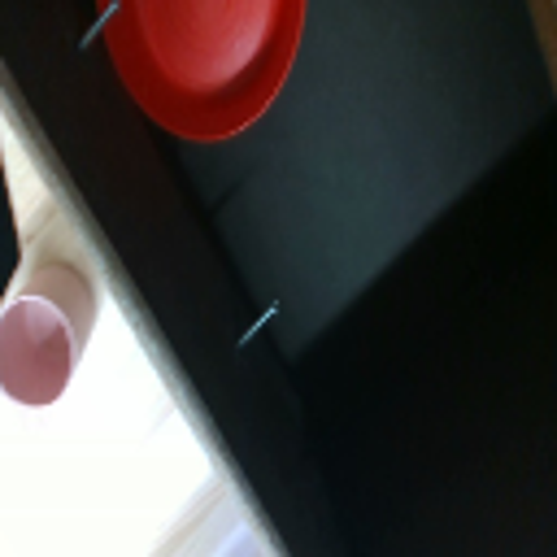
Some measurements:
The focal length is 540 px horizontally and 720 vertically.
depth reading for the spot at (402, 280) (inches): 14.9
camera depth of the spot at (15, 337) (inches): 13.5
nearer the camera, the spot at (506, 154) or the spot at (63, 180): spot at (63, 180)
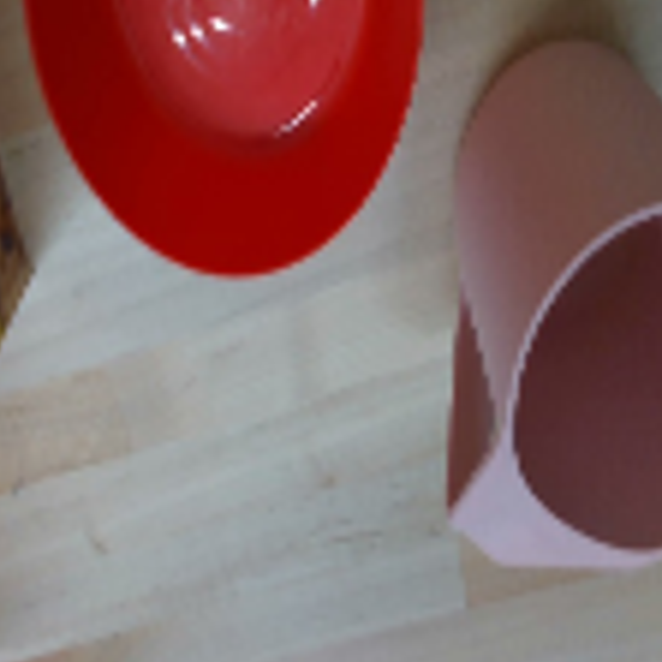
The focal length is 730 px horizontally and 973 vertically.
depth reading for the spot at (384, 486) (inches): 12.6
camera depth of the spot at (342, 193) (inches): 9.2
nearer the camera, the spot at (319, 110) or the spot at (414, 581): spot at (319, 110)
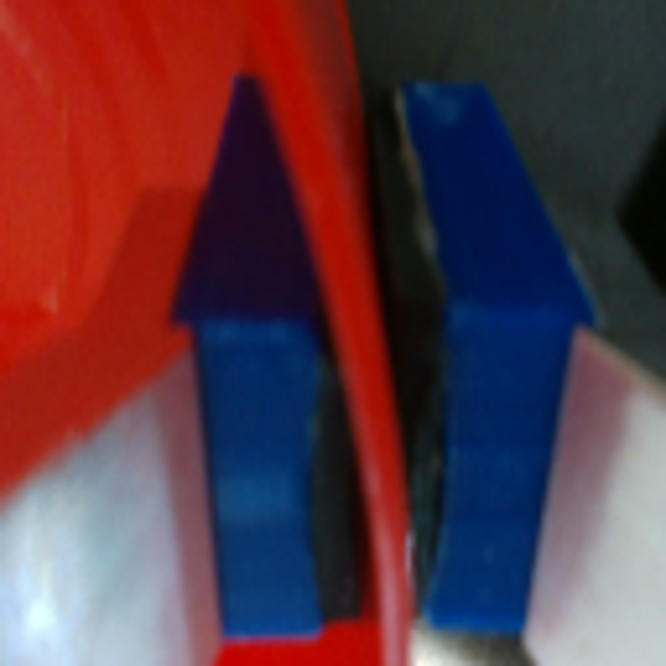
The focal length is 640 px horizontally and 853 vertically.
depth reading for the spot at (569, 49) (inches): 10.6
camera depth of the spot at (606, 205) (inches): 11.5
